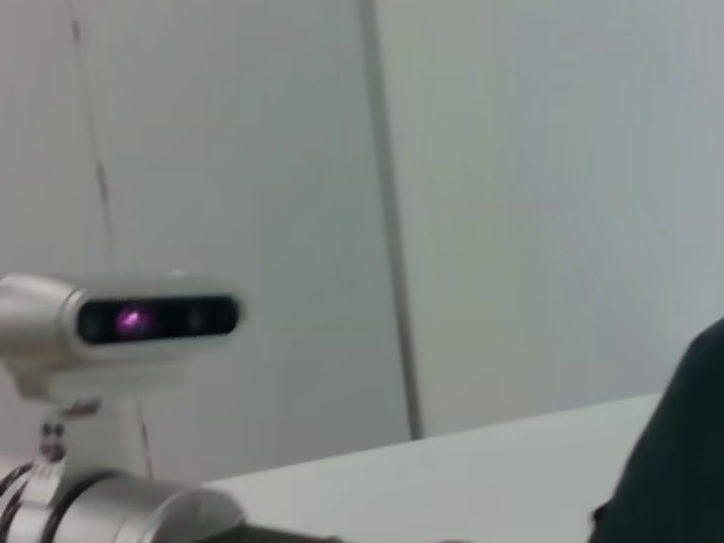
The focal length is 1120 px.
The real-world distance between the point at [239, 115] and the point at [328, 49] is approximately 0.14 meters.
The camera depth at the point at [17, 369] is 0.41 meters.
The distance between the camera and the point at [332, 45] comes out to 1.44 meters.
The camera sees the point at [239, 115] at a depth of 1.43 meters.
